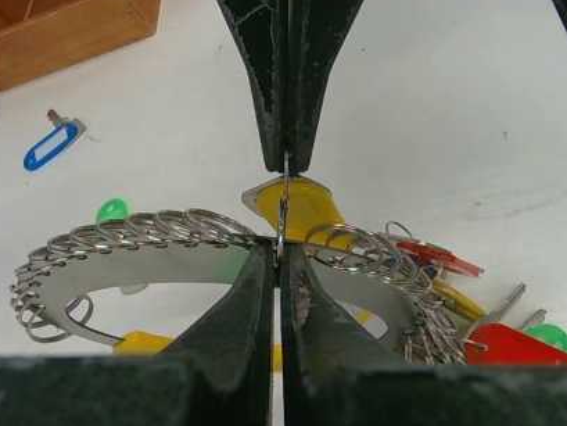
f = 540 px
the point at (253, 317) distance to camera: 3.8 inches.
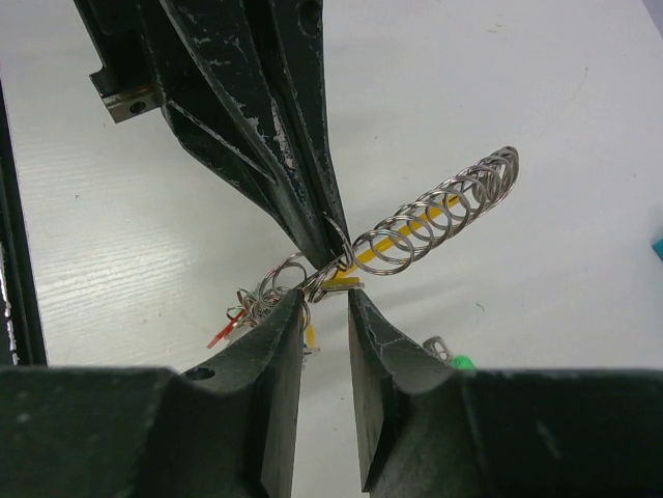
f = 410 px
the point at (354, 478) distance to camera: 10.5 inches.
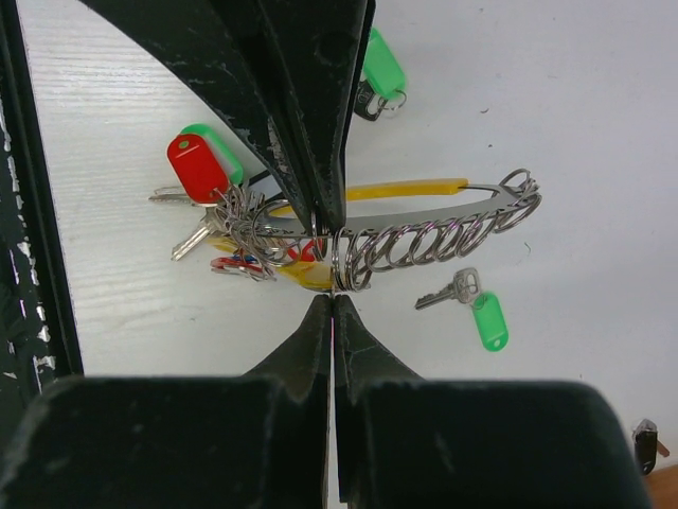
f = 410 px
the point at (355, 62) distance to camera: 3.4 inches.
